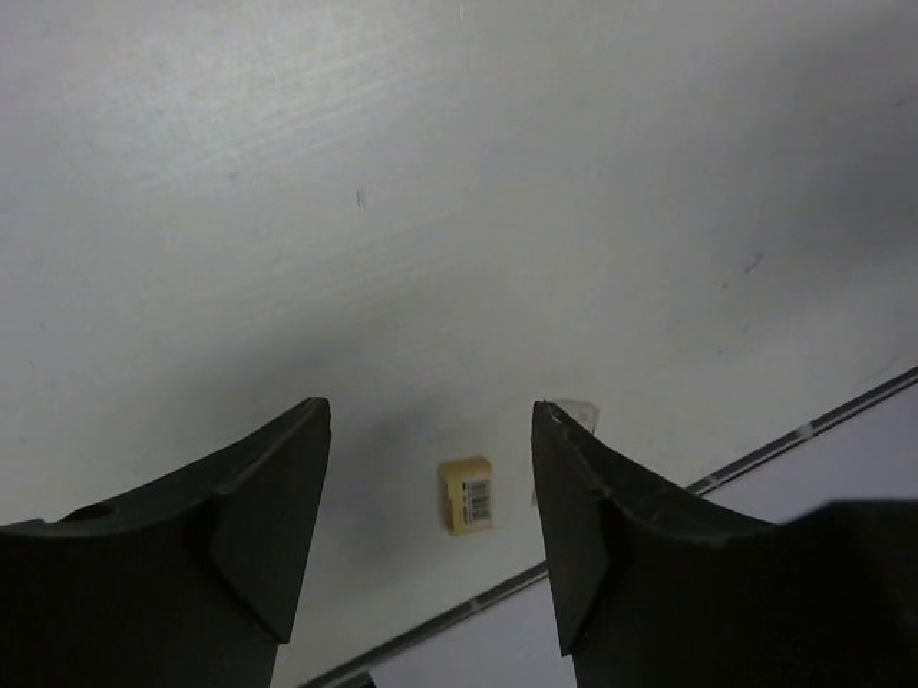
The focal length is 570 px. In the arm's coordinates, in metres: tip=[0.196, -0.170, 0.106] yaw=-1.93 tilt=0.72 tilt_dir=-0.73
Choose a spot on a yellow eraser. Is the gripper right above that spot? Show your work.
Yellow eraser: at (466, 476)
Where the gripper would land: (368, 340)
Gap right in the image ≈ 0.041 m
Gap up in the image ≈ -0.064 m
Image right, in the arm's axes = (cos(yaw), sin(yaw)) = (cos(-1.93), sin(-1.93)) = (-0.352, -0.936)
Image up, in the arm's axes = (-sin(yaw), cos(yaw)) = (0.936, -0.352)
Move = gap right · image right + gap up · image up = 0.041 · (-0.352, -0.936) + (-0.064) · (0.936, -0.352) = (-0.074, -0.016) m
Goal = tip + move = (0.196, -0.170) + (-0.074, -0.016) = (0.122, -0.186) m
Length of the move = √((-0.074)² + (-0.016)²) = 0.076 m
Lined up (within 0.02 m)? 0.076 ≥ 0.02, so no
